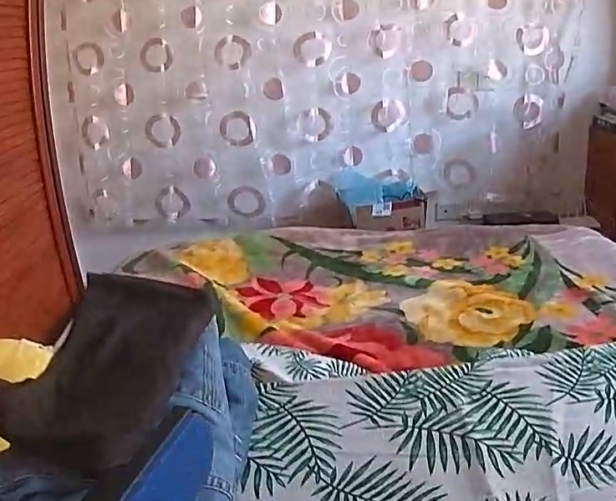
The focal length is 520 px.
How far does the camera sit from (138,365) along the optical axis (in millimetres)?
347

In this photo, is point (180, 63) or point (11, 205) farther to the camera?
point (180, 63)

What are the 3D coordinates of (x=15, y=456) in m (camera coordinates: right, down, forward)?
(-0.202, 0.128, 0.285)

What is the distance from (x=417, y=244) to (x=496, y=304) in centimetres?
31.7

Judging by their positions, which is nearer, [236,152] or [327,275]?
[327,275]

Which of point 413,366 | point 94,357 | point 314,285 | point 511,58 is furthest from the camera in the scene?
point 511,58

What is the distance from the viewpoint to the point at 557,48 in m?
1.73

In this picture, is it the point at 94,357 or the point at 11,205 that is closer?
the point at 94,357

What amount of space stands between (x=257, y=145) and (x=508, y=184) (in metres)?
0.98

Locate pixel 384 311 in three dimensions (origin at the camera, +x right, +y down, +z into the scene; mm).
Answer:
(158, 126, 1060)

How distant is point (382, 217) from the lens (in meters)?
1.75

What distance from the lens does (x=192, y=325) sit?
1.284 feet

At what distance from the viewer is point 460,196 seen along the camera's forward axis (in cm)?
194.1

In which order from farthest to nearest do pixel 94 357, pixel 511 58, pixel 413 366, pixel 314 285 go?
pixel 511 58 > pixel 314 285 > pixel 413 366 > pixel 94 357

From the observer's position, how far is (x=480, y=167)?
6.243 feet

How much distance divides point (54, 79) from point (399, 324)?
168.5 cm

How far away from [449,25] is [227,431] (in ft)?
5.84

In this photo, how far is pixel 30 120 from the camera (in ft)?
3.23

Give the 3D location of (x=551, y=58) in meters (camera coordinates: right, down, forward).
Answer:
(0.904, -0.761, 1.749)

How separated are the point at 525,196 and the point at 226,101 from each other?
1220 mm

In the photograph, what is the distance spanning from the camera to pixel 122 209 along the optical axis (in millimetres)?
2003

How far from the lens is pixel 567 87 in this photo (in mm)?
1790

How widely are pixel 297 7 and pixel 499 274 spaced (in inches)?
47.74
